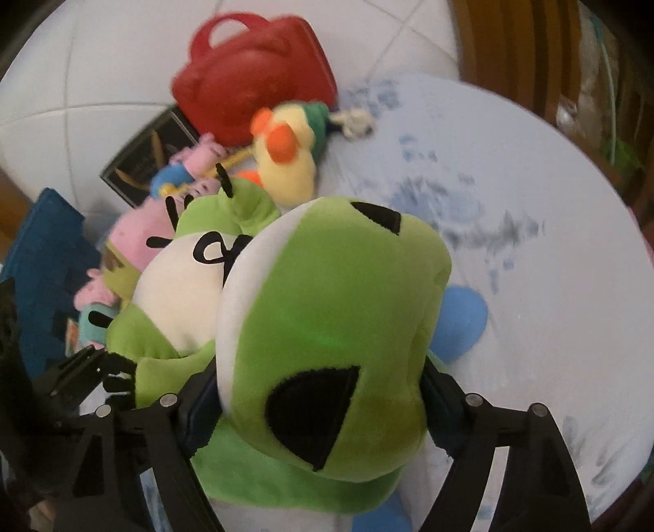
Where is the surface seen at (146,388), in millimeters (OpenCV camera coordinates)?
(-88, 55, 95)

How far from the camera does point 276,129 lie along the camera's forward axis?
0.805ft

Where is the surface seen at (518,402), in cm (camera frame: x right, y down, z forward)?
(16.5, 10.3, 14.4)

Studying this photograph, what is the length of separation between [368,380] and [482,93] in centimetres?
60.5

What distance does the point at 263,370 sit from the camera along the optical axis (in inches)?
2.87

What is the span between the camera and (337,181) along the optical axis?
12.93 inches

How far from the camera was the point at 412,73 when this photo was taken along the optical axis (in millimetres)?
460

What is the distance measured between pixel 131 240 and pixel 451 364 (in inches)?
15.74

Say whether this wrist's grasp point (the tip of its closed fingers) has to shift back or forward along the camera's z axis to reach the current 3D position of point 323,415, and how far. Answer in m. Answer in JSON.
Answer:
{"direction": "back", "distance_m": 0.054}

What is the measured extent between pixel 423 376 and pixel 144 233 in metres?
0.351

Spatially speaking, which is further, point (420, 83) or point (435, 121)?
point (420, 83)

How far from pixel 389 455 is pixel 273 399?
5.3 centimetres

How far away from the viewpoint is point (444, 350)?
0.187 metres

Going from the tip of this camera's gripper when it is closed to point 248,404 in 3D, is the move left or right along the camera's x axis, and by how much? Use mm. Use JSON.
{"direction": "left", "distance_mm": 26}

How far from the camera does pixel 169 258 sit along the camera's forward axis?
5.25 inches

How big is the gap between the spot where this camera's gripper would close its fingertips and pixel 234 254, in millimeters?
72

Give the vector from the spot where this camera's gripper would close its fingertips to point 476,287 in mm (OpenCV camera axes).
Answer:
(143, -29, 75)

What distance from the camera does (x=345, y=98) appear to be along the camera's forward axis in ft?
1.530

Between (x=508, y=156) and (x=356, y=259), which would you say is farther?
(x=508, y=156)

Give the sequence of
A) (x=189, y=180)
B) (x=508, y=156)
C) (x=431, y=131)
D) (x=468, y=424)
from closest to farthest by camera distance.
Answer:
(x=468, y=424), (x=508, y=156), (x=431, y=131), (x=189, y=180)

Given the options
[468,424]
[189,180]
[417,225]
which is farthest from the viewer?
[189,180]

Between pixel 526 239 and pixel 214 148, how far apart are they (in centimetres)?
50.2

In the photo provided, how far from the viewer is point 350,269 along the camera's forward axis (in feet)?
0.245

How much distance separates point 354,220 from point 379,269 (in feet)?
0.061

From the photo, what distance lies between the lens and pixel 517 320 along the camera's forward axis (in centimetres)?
17.6

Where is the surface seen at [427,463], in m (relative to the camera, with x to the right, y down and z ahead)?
(0.085, 0.149, 0.150)
